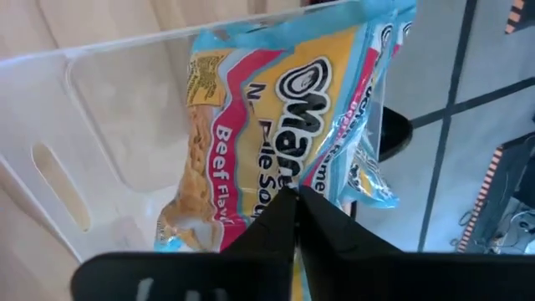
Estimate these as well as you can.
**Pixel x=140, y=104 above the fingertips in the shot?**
Yes.

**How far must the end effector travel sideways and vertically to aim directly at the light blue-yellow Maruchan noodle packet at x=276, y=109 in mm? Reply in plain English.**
The sideways and vertical offset from the gripper's axis to the light blue-yellow Maruchan noodle packet at x=276, y=109 is 8 mm to the left and 34 mm up.

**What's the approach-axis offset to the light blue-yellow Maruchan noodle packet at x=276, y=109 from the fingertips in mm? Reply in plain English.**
In the pointing direction, the distance still to close between the jaws and the light blue-yellow Maruchan noodle packet at x=276, y=109 is 13 mm.

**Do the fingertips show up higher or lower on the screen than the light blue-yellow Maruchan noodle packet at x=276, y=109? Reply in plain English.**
The fingertips are lower in the 2D image.

